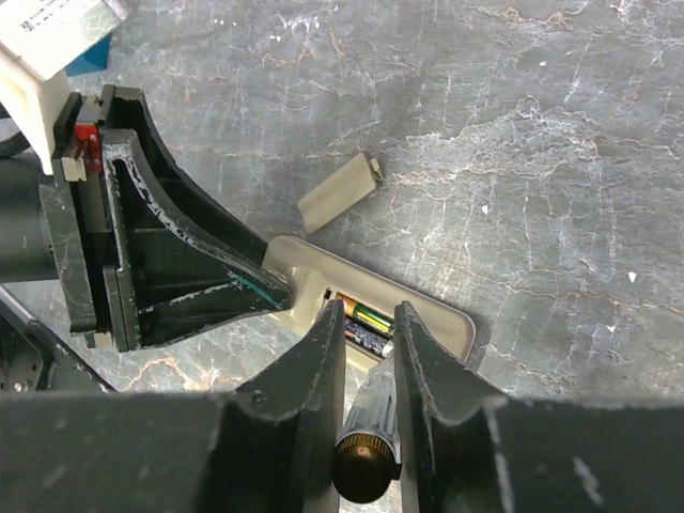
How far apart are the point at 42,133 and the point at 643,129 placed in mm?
238

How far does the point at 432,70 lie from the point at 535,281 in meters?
0.127

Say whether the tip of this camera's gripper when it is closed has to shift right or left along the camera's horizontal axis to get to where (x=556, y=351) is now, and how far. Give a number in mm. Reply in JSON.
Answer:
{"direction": "right", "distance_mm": 88}

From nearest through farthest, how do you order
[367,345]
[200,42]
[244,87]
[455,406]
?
[455,406], [367,345], [244,87], [200,42]

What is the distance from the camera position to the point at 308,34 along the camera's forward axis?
29.8 cm

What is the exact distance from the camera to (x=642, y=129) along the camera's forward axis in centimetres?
19.2

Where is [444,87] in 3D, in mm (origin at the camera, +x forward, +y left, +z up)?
(244, -55, 91)

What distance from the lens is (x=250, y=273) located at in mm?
234

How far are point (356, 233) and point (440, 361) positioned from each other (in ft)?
0.576

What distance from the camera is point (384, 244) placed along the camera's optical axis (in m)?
0.255

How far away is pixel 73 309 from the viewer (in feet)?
0.667

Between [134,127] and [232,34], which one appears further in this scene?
[232,34]

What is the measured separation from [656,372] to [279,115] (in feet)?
0.829

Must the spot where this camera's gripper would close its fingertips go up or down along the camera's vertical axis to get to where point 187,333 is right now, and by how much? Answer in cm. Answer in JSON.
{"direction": "down", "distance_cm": 2.1}

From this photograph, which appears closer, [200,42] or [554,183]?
[554,183]

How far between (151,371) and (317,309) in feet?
0.569

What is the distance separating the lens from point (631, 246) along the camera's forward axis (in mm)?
190

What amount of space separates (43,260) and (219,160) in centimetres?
15.4

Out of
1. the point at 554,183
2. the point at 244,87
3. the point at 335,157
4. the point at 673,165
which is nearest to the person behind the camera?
the point at 673,165

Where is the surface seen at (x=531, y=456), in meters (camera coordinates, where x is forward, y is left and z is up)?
(0.031, -0.013, -0.014)

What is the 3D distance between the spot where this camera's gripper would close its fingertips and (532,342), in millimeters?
102

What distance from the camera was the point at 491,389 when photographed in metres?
0.079

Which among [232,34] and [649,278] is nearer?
[649,278]

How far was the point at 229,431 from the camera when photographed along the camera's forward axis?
0.121ft

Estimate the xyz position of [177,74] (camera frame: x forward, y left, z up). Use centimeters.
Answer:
(36.5, 12.6, 14.1)

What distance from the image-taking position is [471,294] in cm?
22.6

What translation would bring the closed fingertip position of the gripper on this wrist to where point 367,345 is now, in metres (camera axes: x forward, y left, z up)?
(0.083, -0.004, -0.028)
